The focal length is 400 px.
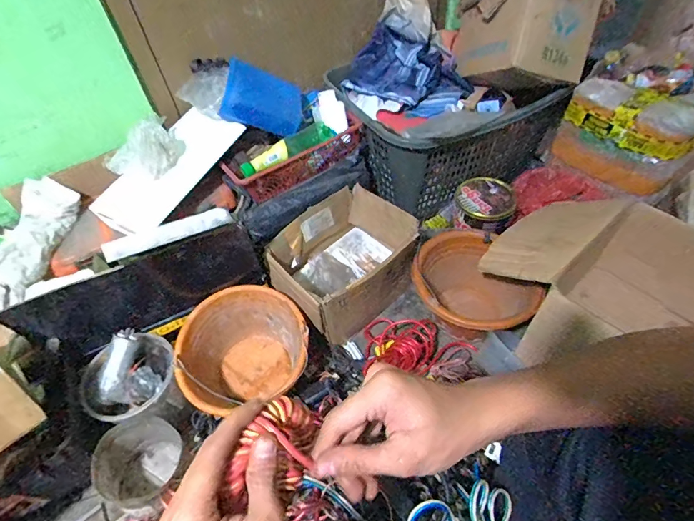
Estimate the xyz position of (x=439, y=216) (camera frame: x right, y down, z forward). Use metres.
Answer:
(0.246, -0.117, 1.076)

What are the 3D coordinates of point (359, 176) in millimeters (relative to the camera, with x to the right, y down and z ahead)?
(31, -204, 979)

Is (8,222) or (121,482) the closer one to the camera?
(121,482)

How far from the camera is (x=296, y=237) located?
0.93 metres

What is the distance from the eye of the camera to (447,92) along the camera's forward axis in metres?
0.99

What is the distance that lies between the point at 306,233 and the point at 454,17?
0.81m

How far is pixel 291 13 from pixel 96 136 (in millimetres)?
542

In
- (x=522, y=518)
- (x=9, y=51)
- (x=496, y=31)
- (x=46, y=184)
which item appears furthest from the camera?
(x=496, y=31)

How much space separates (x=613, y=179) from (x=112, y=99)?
1137 mm

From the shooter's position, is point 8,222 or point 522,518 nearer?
point 522,518

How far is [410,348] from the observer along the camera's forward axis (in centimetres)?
81.6

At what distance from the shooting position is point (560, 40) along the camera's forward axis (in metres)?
0.87

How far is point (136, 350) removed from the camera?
2.540 ft

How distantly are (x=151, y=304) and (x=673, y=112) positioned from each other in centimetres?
108.3

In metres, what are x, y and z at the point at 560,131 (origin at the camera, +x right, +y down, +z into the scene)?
(0.508, -0.307, 0.959)

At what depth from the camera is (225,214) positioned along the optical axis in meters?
0.70

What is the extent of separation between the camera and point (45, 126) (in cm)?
84.1

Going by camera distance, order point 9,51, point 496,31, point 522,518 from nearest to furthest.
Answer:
point 522,518 → point 9,51 → point 496,31

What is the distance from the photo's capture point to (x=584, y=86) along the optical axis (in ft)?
3.00

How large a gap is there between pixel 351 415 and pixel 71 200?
34.55 inches

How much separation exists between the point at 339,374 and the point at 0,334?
63.8 centimetres

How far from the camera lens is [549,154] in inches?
39.63

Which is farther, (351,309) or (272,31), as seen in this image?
(272,31)
